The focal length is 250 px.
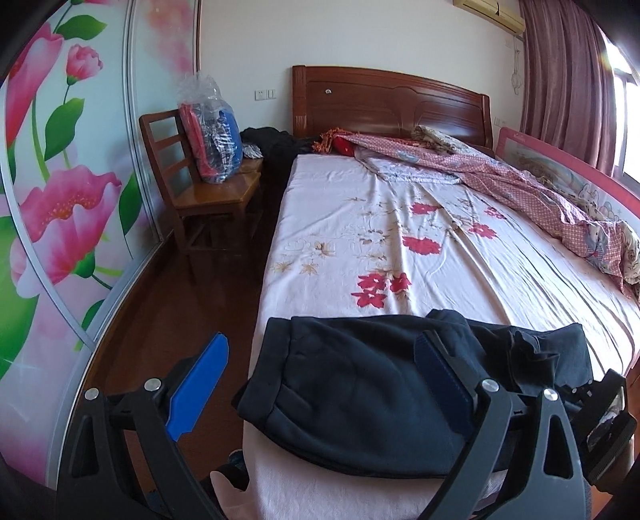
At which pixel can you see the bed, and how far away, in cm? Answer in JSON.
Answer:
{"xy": [400, 248], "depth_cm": 52.1}

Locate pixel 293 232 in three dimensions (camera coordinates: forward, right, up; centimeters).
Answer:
(60.0, -6.2, 8.6)

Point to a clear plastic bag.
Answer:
(210,132)

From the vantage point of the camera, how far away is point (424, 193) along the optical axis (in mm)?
864

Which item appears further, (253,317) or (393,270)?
(253,317)

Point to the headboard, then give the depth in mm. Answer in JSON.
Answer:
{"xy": [392, 100], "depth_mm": 1537}

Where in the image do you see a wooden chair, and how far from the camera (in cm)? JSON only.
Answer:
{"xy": [200, 184], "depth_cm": 109.1}

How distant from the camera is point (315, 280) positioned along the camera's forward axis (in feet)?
1.491

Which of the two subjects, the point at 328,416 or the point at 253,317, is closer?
the point at 328,416

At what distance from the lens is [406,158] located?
45.54 inches

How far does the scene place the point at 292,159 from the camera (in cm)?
135.4

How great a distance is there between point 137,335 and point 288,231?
0.930 m

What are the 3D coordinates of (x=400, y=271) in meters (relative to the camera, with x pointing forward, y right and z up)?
(0.468, 0.161, -0.008)

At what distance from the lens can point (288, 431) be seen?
20.8cm

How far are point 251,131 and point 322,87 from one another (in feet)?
2.068

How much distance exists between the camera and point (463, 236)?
1.945ft

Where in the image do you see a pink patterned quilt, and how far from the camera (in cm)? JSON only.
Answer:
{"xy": [520, 180], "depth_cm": 83.7}

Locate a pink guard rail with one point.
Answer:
(560,168)

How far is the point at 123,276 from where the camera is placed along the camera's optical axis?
915 millimetres

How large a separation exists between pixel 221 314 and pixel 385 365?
933 millimetres

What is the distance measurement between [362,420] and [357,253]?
367 millimetres

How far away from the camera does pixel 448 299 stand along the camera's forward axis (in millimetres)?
410

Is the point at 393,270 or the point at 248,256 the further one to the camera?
the point at 248,256
